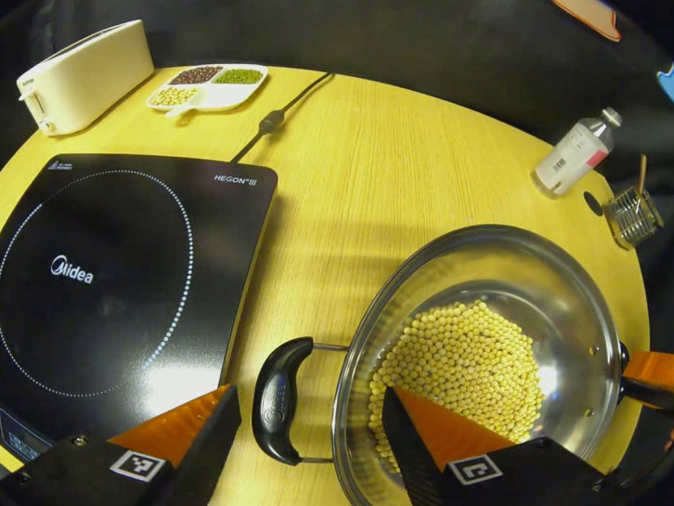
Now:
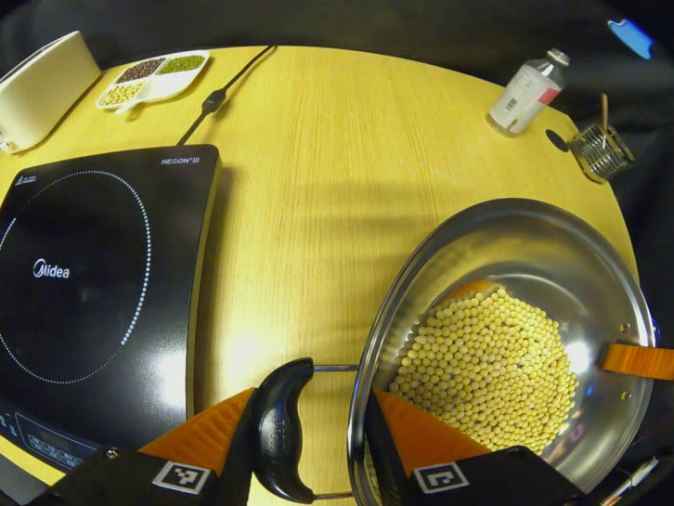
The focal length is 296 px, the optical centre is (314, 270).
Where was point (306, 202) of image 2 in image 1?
[356, 244]
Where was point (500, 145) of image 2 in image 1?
[542, 206]
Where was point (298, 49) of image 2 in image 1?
[356, 80]
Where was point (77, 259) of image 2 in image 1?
[104, 265]
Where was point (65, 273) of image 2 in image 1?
[87, 277]
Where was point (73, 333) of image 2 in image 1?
[86, 345]
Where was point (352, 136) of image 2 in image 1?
[406, 181]
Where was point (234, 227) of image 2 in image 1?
[278, 260]
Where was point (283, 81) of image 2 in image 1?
[341, 112]
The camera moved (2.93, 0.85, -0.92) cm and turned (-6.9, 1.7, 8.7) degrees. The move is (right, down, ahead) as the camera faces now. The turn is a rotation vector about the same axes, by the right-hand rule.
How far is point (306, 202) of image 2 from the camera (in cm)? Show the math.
Same point in image 1: (356, 244)
Lens distortion: too large to triangulate
Depth by eye: about 26.1 cm
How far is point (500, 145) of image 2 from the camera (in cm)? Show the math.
Same point in image 1: (542, 206)
Lens distortion: too large to triangulate
Depth by eye: about 32.0 cm
